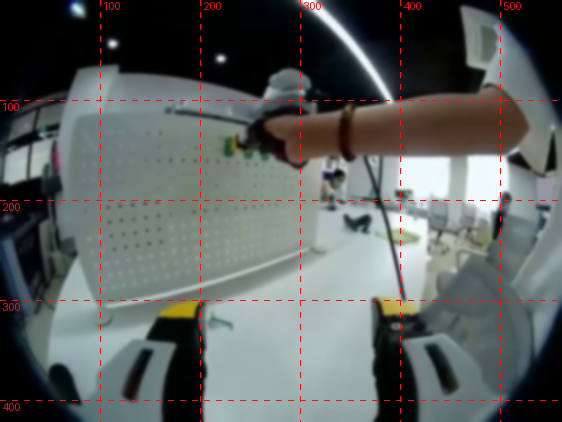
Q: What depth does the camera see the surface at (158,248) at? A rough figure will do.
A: roughly 299 mm
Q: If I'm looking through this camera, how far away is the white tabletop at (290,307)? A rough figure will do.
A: roughly 348 mm
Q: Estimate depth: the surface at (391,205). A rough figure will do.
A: roughly 3041 mm
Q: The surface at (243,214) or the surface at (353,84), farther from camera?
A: the surface at (353,84)
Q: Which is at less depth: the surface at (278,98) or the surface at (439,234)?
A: the surface at (278,98)
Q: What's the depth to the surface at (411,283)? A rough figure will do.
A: roughly 424 mm
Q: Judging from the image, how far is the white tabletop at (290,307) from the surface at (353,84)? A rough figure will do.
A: roughly 3946 mm
